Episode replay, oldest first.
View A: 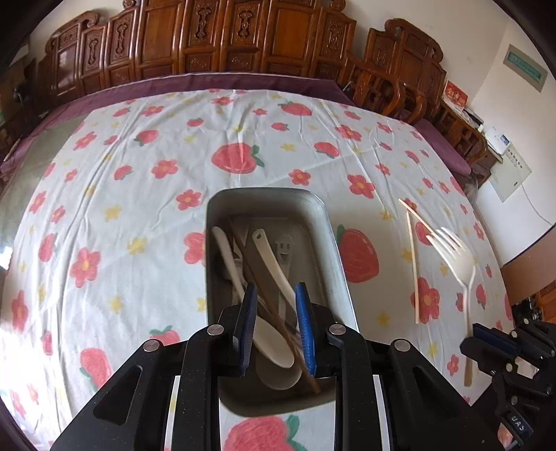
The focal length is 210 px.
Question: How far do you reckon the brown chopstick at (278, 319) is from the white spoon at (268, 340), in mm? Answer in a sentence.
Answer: As the crow flies, the brown chopstick at (278, 319) to the white spoon at (268, 340) is 25 millimetres.

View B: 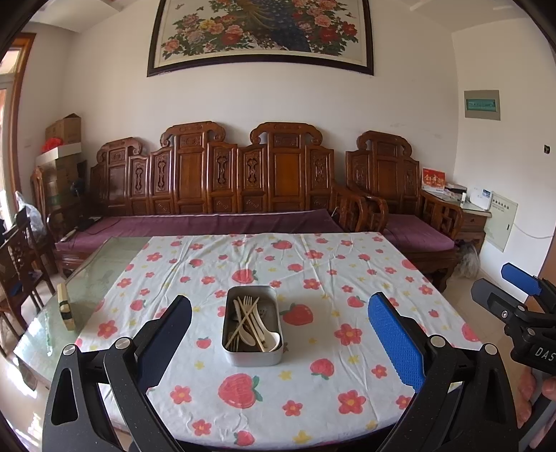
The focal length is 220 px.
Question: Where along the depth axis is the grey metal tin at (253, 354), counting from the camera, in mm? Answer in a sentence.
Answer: Along the camera's viewing axis, the grey metal tin at (253, 354) is 358 millimetres out.

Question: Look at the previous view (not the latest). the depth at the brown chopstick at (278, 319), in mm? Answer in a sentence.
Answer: The estimated depth of the brown chopstick at (278, 319) from the camera is 190 millimetres.

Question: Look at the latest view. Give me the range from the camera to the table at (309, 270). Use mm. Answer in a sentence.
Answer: The table at (309, 270) sits 707 millimetres from the camera.

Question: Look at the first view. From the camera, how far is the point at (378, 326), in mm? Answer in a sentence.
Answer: The image puts the point at (378, 326) at a depth of 216 millimetres.

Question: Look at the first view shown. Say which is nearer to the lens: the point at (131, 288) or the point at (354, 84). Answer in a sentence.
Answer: Of the point at (131, 288) and the point at (354, 84), nearest the camera position is the point at (131, 288).

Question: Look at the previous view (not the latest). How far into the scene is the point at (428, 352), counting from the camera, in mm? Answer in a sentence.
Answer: The point at (428, 352) appears at a camera distance of 203 millimetres.

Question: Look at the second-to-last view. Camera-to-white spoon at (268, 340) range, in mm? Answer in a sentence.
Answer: The z-distance from the camera to the white spoon at (268, 340) is 169 millimetres.

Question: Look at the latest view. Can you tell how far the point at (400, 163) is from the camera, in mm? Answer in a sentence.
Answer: The estimated depth of the point at (400, 163) from the camera is 1553 millimetres.

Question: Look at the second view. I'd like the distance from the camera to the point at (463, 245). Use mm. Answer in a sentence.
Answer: The z-distance from the camera to the point at (463, 245) is 1357 millimetres.

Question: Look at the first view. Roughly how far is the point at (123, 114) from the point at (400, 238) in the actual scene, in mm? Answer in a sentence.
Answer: The point at (123, 114) and the point at (400, 238) are 644 millimetres apart.

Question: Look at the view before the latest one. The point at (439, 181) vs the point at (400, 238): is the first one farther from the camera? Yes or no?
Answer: yes

